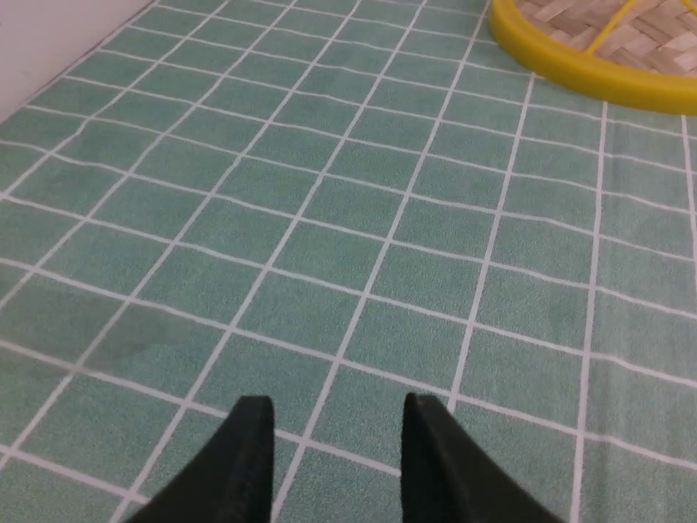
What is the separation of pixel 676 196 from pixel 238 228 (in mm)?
233

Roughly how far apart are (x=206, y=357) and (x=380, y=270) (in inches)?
3.56

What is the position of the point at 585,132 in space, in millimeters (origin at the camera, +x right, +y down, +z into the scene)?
(141, -77, 402)

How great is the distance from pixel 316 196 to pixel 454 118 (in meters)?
0.118

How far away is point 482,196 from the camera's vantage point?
348 mm

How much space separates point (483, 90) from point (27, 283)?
0.982ft

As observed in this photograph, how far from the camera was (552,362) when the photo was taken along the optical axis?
0.269 m

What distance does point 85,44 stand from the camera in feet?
1.466

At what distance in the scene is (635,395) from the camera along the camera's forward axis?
10.25 inches

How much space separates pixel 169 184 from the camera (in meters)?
0.336

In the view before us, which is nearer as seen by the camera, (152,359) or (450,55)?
(152,359)

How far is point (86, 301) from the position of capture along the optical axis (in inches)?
10.74

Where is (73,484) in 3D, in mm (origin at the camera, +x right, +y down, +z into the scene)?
(-91, 74, 213)

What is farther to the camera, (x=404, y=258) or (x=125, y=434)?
(x=404, y=258)

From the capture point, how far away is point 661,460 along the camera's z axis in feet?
0.786

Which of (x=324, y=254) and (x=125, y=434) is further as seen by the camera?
(x=324, y=254)

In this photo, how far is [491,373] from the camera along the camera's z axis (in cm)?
26.2

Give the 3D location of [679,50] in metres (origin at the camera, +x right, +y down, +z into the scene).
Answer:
(0.215, -0.137, 0.442)

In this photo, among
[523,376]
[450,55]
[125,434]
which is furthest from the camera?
[450,55]

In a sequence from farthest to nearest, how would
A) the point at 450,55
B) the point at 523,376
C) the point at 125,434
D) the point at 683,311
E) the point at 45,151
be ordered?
the point at 450,55
the point at 45,151
the point at 683,311
the point at 523,376
the point at 125,434

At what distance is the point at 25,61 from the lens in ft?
1.314

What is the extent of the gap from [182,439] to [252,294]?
0.244 feet

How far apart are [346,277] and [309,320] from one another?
0.032m
